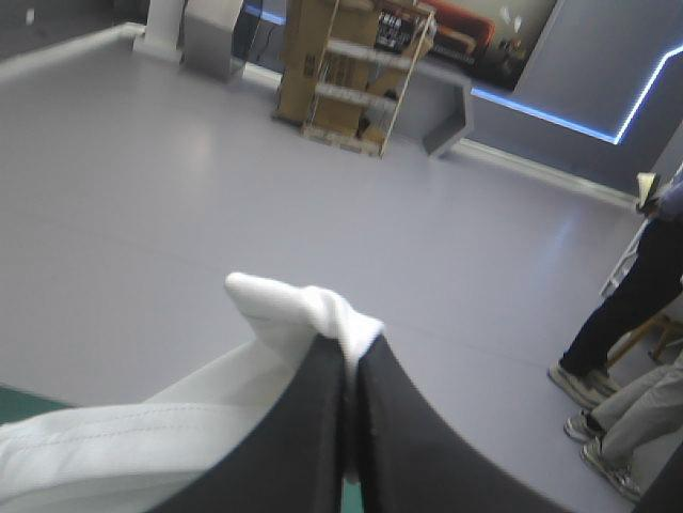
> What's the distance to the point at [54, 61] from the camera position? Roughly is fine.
Roughly 409 centimeters.
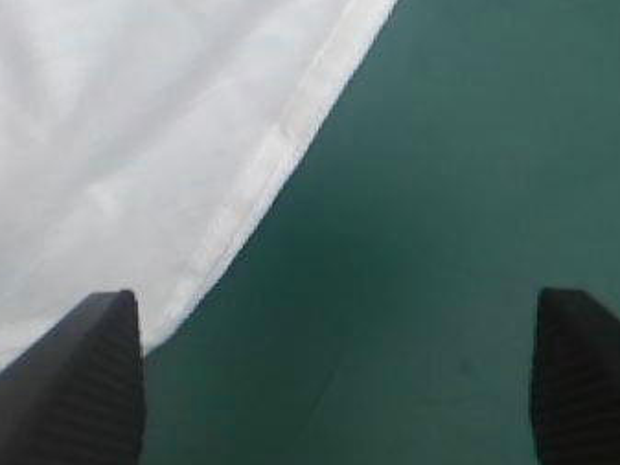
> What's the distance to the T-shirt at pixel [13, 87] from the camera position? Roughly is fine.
Roughly 23 centimeters.
